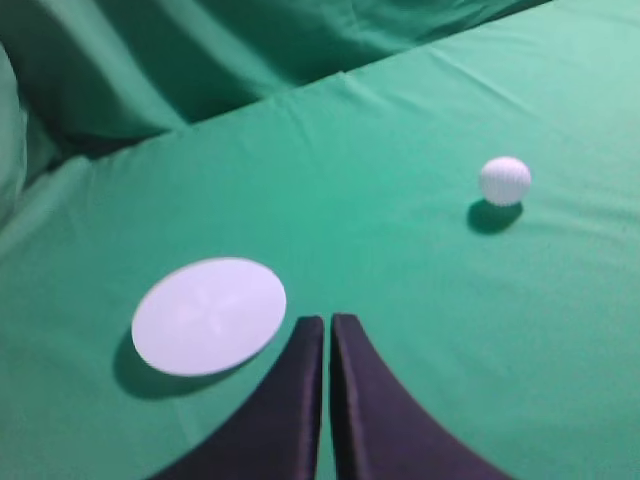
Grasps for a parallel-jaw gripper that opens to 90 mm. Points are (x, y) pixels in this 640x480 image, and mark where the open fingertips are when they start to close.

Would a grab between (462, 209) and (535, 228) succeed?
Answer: No

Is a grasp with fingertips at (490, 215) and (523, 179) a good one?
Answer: Yes

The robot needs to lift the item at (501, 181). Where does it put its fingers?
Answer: [[473, 185], [542, 202]]

